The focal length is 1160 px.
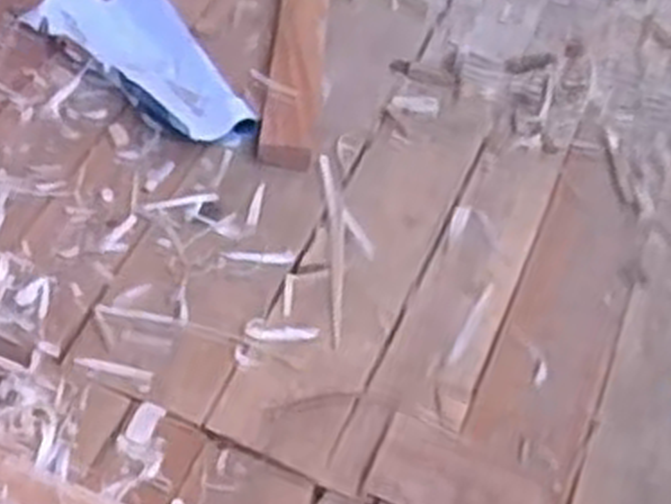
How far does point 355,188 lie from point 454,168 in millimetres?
95

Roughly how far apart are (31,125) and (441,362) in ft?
1.363

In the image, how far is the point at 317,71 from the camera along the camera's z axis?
1.081 m

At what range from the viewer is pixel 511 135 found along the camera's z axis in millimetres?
1085

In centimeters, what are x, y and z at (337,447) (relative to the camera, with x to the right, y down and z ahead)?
(-0.1, 14.0, 84.2)

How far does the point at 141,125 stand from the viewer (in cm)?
102.7

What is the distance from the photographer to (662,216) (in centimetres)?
105.1

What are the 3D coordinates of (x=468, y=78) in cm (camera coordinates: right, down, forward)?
(12.3, -16.6, 112.4)

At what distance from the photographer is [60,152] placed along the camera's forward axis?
3.256 feet

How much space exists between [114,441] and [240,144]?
1.066 ft

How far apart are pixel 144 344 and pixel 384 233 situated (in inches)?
9.37

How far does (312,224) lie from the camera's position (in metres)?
0.983

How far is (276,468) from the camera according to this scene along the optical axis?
824mm

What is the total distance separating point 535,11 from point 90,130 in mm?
483

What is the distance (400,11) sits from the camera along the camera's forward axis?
1182 millimetres

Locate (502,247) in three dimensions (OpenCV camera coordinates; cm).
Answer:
(13.7, -0.4, 100.3)

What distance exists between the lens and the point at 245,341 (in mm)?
888
